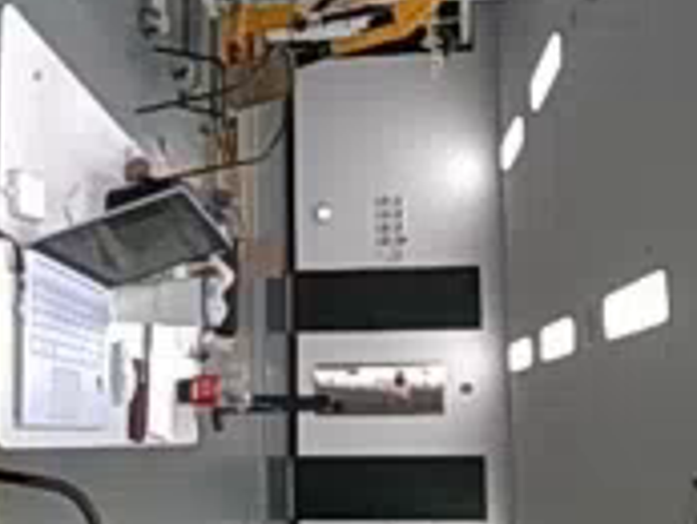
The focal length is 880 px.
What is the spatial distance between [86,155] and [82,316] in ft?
0.947

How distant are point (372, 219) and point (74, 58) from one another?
5.224 meters

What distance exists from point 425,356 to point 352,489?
57.07 inches

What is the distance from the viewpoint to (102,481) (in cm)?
373.3

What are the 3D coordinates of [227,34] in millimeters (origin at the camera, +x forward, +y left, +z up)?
(6390, 886, 1635)

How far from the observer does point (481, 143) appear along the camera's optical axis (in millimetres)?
8372

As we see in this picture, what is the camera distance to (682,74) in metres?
4.426

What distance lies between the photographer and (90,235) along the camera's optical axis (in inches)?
47.19

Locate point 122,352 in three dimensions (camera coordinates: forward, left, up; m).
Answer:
(1.544, 0.408, -0.164)

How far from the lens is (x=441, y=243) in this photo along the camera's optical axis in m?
8.409

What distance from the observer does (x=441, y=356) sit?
8336mm

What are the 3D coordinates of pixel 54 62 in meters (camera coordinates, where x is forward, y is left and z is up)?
(1.328, 0.451, 0.304)

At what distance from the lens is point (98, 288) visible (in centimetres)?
144.3

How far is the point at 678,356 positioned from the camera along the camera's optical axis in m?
4.443

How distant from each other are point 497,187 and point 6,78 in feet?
24.430

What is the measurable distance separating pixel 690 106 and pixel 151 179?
3332 millimetres

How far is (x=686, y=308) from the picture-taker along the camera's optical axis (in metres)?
4.364

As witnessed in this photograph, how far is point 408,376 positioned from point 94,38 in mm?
5358
